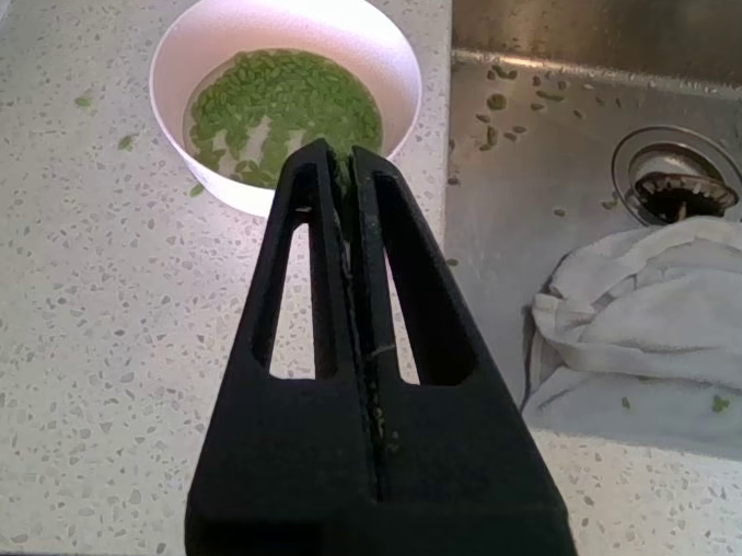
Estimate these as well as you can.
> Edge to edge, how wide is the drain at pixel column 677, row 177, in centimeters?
11.5cm
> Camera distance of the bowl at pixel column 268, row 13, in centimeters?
33.5cm
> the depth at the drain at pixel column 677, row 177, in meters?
0.604m
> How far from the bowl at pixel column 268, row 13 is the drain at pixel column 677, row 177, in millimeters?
448mm
